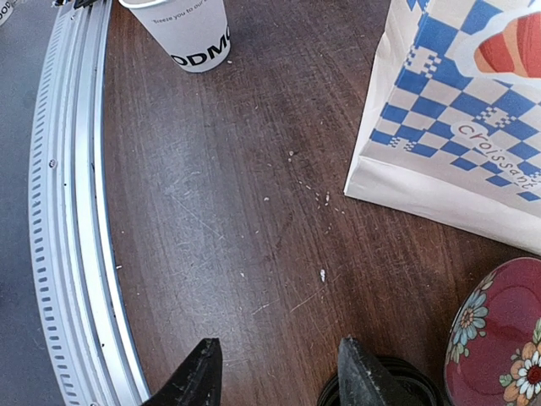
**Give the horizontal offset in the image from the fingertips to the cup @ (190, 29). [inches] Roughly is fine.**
3 in left, more or less.

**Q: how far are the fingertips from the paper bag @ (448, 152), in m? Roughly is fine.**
My estimate: 0.11 m.

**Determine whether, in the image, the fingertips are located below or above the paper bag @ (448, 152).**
In the image, the fingertips are below the paper bag @ (448, 152).

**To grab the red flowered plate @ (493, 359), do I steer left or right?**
My answer: right.

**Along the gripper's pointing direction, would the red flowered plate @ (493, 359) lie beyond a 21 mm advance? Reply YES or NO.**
YES.

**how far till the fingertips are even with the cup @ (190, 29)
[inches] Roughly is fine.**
7 in along the approach axis.

